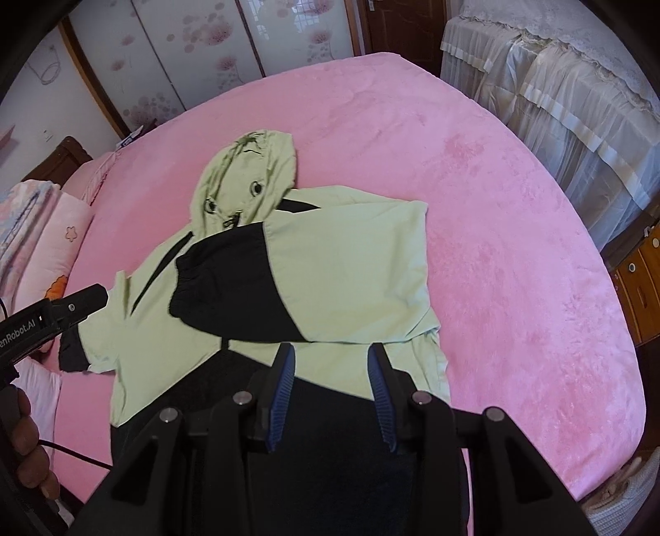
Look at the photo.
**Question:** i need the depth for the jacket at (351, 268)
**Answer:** 31.5 centimeters

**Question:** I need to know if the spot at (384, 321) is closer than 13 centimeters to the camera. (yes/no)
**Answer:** no

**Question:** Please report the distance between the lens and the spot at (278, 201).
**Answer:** 38.6 centimeters

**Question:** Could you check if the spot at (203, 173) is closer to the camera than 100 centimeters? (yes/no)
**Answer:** yes

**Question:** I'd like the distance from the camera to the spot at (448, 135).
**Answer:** 42.2 centimeters

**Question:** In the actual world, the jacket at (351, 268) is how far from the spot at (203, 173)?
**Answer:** 40.0 centimeters

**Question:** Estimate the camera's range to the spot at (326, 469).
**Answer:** 21.3 centimeters

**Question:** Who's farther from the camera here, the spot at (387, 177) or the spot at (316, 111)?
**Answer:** the spot at (316, 111)

